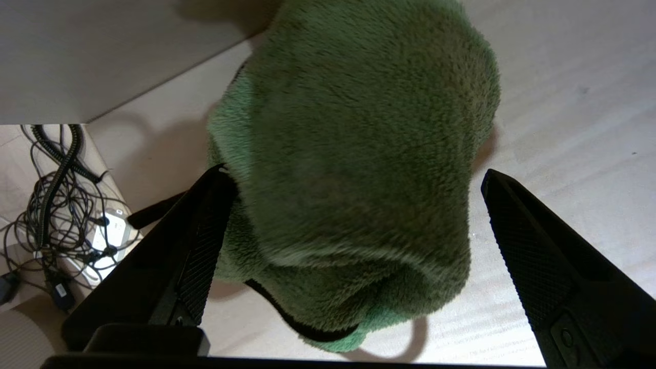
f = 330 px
Between point (7,209) and point (150,301), the greater distance from the camera belongs to point (7,209).
Seen from the camera, point (39,282) lies at a depth of 1.043 m.
Between point (442,332) and point (633,45), the more distant from the lens is point (442,332).
Measured point to point, point (150,301) and point (7,209) are 1.363 m apart.
Point (146,100) is at a depth of 0.168 m.
From the viewpoint of this photo, point (575,38) is 0.146 m away.
The segment joining point (575,38) and point (442,332) has a length of 0.158 m.
